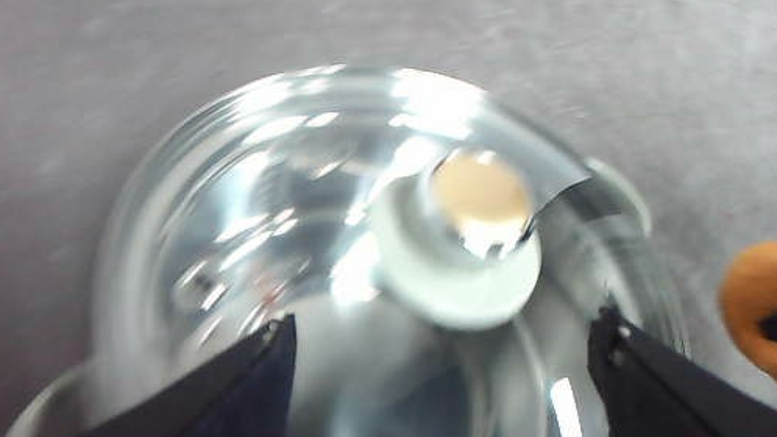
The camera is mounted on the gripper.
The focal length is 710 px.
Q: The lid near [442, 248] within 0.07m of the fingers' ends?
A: No.
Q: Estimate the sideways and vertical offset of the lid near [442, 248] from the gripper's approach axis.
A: 0.001m to the left, then 0.035m down.
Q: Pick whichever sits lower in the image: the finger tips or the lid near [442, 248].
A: The finger tips.
